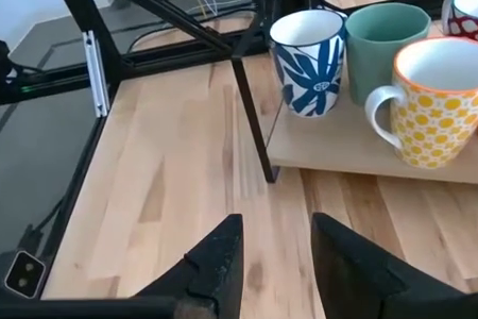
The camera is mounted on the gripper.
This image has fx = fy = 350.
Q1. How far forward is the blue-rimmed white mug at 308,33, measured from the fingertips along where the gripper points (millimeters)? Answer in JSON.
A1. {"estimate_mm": 336}

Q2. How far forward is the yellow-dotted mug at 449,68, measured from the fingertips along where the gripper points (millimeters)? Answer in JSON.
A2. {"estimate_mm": 233}

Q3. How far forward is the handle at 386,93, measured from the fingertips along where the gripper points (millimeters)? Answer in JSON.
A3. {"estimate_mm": 212}

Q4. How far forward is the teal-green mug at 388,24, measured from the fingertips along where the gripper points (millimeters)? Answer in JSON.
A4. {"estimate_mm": 346}

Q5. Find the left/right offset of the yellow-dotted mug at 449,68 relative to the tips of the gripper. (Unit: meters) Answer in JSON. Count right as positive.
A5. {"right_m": 0.175}

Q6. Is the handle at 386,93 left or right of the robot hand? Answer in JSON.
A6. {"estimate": "right"}

